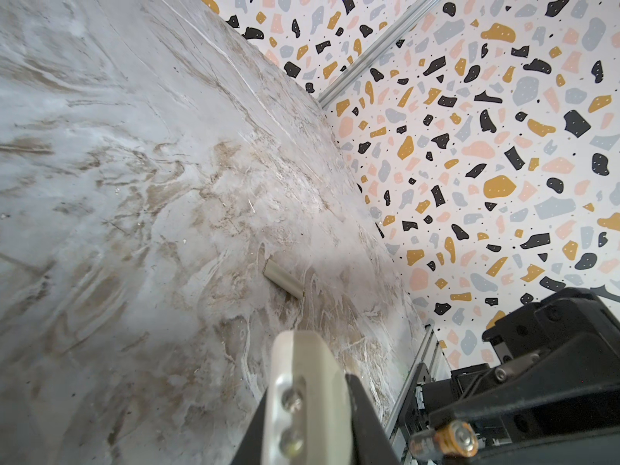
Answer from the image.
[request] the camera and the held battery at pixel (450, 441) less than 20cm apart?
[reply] yes
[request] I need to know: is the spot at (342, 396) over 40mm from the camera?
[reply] yes
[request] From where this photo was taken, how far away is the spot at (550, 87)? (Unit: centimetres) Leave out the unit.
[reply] 61.6
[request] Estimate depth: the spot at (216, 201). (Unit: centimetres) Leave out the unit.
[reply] 28.0
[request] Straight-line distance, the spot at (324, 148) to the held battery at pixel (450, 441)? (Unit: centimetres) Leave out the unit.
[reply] 63.9
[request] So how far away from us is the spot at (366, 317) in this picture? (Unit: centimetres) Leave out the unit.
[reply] 43.6
